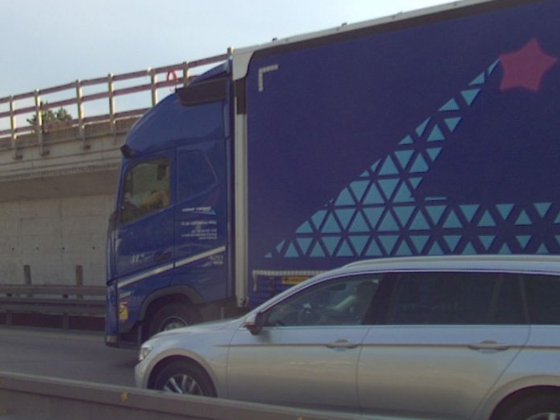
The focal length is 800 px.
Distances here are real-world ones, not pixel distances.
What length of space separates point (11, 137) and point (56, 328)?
6.18 m

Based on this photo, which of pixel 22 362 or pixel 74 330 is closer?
pixel 22 362

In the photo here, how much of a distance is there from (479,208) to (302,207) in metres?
1.97

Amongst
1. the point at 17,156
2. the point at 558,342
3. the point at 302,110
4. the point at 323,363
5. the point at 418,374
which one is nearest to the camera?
the point at 558,342

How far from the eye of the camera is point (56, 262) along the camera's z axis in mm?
22276

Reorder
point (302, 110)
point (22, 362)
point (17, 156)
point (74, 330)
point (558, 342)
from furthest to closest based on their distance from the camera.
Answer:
point (17, 156), point (74, 330), point (22, 362), point (302, 110), point (558, 342)

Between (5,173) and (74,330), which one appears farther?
(5,173)

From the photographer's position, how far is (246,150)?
32.6 feet

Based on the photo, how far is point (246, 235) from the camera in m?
9.85

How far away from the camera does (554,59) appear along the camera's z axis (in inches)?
321

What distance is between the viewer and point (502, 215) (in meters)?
8.32

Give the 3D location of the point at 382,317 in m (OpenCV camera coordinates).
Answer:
(0.73, 0.77, 6.08)

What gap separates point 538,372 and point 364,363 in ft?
3.52

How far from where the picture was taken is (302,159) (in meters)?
9.47

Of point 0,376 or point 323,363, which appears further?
point 0,376

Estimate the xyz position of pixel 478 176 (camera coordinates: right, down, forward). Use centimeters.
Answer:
(192, -31, 843)

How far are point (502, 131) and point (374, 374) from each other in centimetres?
372

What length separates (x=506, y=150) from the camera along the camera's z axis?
27.3ft

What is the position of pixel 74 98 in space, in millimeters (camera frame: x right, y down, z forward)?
(-5348, -2820, 20346)

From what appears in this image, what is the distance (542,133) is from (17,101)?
55.1 feet

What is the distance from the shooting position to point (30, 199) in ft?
74.7

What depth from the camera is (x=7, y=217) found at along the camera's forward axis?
23381 millimetres

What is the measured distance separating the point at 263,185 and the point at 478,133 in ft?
8.30
